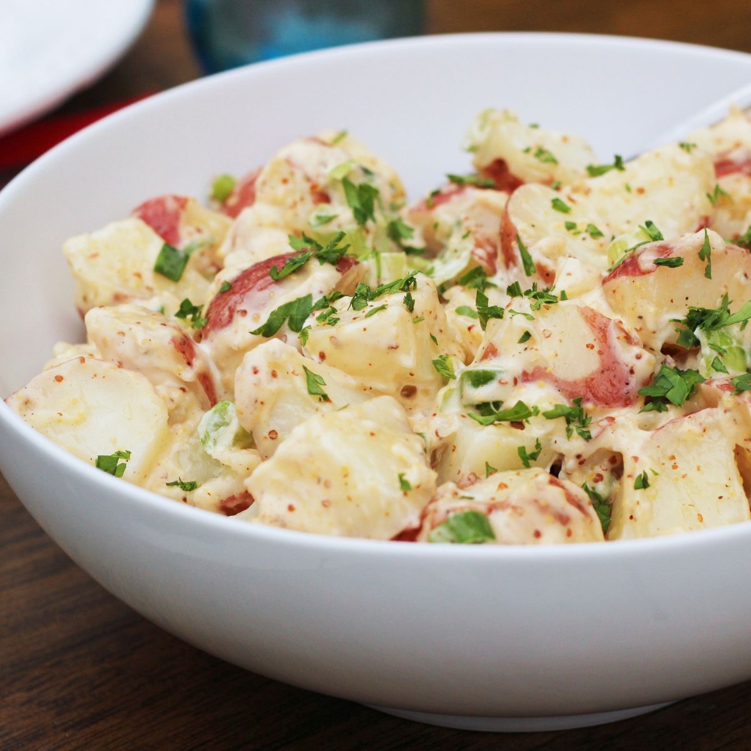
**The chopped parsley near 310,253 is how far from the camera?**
36.6 centimetres

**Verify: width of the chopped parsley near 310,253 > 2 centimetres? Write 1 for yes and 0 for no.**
0

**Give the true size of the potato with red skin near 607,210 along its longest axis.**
5.4 centimetres

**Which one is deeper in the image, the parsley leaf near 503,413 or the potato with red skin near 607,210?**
The potato with red skin

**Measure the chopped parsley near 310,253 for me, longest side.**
1.9 centimetres

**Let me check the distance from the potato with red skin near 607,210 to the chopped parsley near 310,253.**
7.7 centimetres

